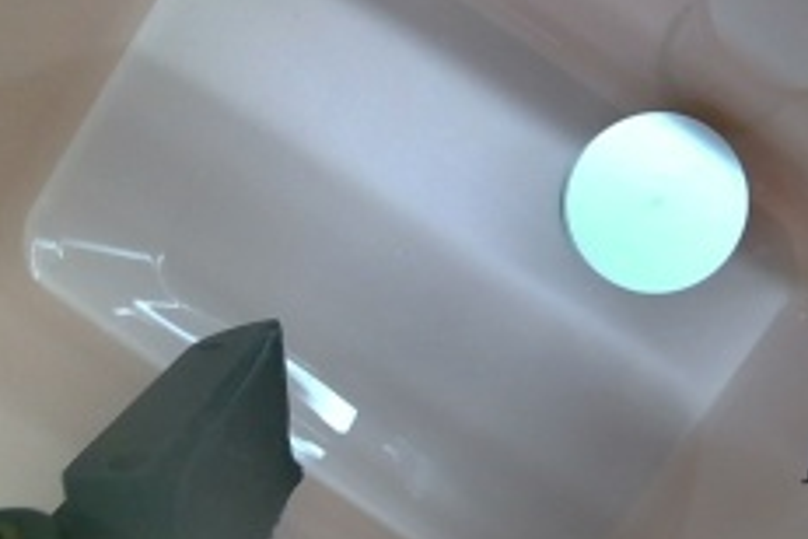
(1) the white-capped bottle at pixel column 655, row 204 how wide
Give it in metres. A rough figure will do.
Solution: 0.04 m
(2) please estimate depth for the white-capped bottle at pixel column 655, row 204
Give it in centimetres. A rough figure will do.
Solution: 17 cm
